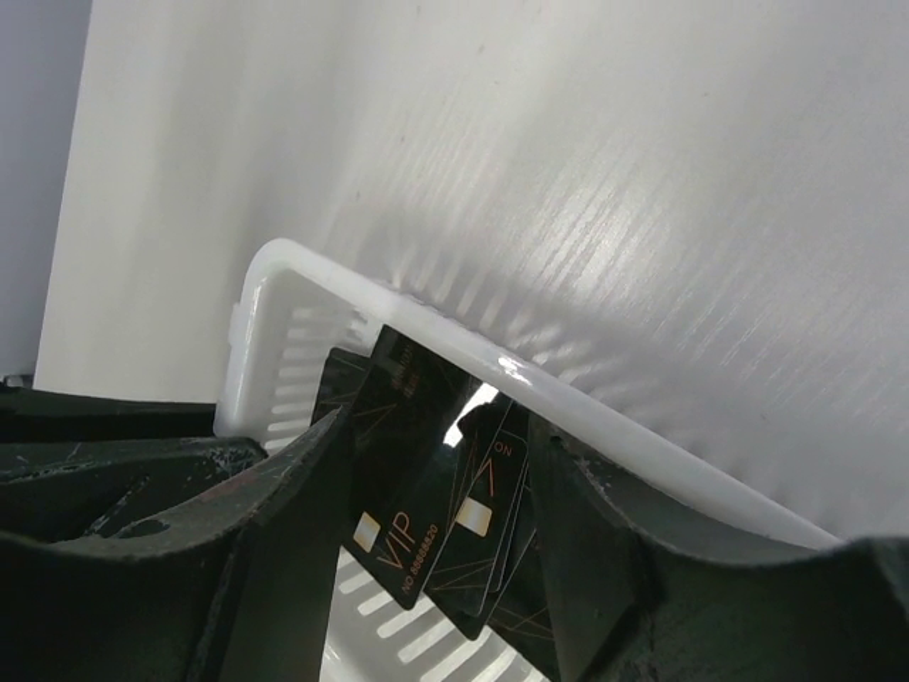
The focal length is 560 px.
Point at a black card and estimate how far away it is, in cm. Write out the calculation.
Location: (462, 574)
Edges: (465, 499), (510, 518)
Size in the image = sqrt((510 - 465)**2 + (518 - 499)**2) = 49 px
True size ~ 1.4 cm
Depth = focal length * true size / size in the image = 560 * 1.4 / 49 = 16.0 cm
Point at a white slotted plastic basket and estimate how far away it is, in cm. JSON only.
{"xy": [304, 304], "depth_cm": 18.5}
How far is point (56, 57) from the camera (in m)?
0.41
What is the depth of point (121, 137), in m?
0.33
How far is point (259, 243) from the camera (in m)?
0.24
